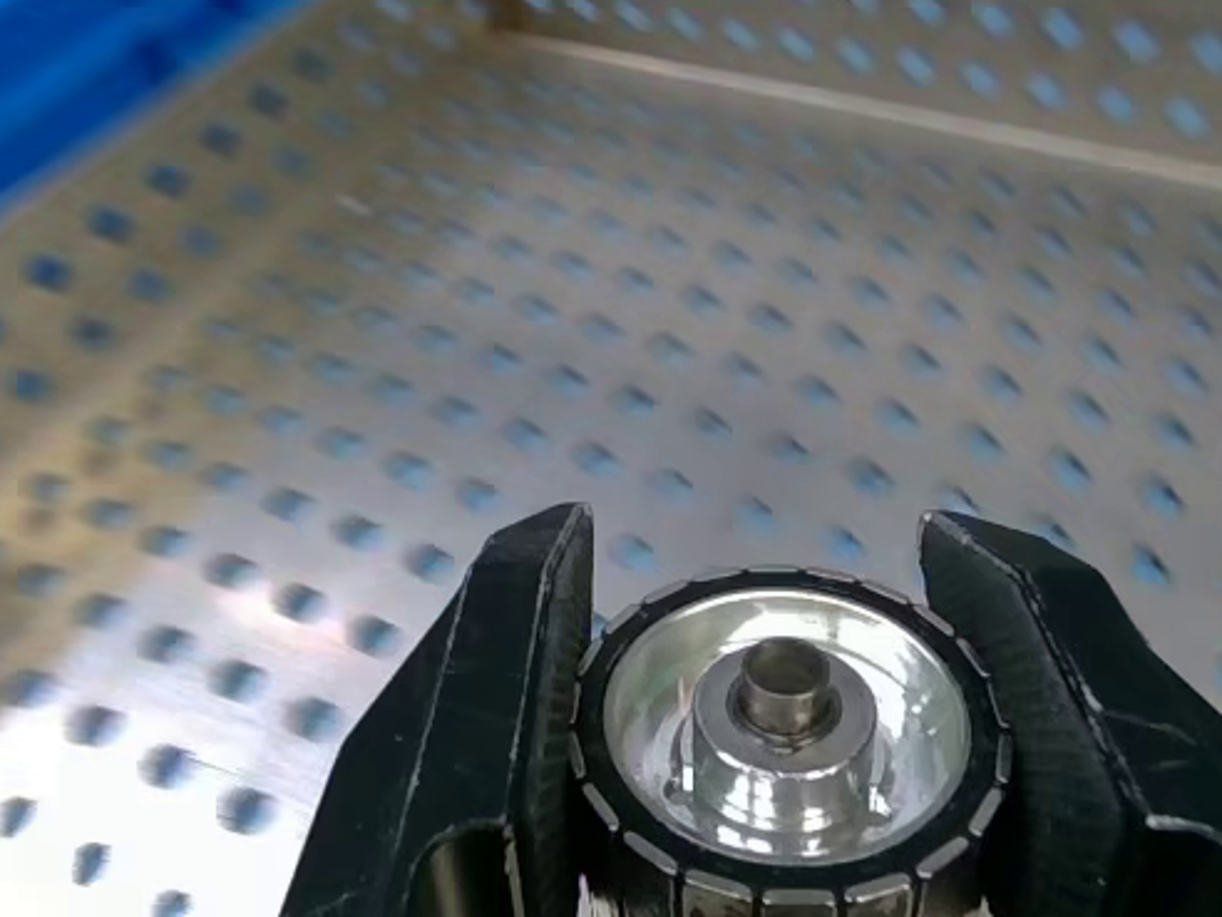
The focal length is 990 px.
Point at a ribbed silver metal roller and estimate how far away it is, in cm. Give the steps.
Location: (793, 754)
Edge pixels: (582, 805), (999, 805)
Apparent size = 999 - 582 = 417 px
Real size ≈ 3.0 cm
Distance = focal length × real size / apparent size = 990 × 3.0 / 417 = 7.1 cm
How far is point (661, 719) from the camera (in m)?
0.081
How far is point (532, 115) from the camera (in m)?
0.255
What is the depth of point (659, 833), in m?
0.071
